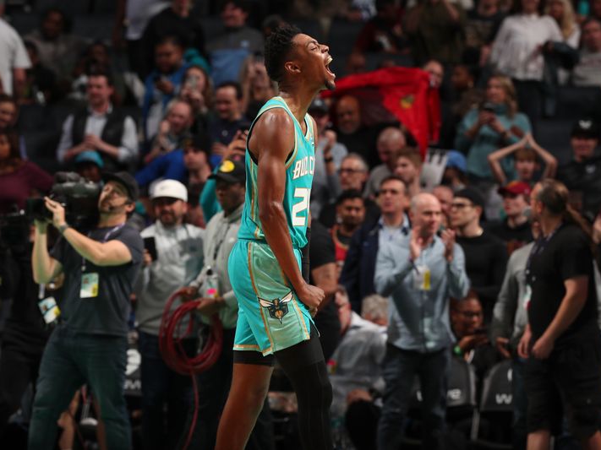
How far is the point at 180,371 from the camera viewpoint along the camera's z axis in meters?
13.6

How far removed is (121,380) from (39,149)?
10346 mm

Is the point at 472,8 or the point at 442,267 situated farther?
the point at 472,8

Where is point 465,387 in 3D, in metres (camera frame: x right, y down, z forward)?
(1.08, 1.07, 16.05)

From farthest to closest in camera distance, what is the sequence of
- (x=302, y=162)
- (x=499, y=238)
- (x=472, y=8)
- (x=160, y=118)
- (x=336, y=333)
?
1. (x=472, y=8)
2. (x=160, y=118)
3. (x=499, y=238)
4. (x=336, y=333)
5. (x=302, y=162)

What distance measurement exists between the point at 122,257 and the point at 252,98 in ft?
28.7

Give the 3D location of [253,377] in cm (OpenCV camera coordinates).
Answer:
(-19, 60, 955)

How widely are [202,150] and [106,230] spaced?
5.53m

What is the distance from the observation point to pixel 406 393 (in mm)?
14868

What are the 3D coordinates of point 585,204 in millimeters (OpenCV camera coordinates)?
(2384, -170, 20456)

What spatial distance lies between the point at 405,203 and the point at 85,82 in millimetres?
8189

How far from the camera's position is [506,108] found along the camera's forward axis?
72.1 feet

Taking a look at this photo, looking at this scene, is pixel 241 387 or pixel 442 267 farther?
pixel 442 267

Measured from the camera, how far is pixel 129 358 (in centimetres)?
1662

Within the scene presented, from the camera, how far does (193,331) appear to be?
14538mm

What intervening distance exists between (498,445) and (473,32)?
10661mm

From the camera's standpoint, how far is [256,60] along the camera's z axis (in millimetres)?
22546

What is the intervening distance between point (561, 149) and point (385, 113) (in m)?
2.00

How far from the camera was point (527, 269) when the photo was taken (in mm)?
13908

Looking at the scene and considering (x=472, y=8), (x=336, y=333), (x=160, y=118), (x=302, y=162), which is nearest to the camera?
(x=302, y=162)

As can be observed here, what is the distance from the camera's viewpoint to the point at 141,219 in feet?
63.2

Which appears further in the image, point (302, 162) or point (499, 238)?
point (499, 238)

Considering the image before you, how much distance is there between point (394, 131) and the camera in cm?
2088
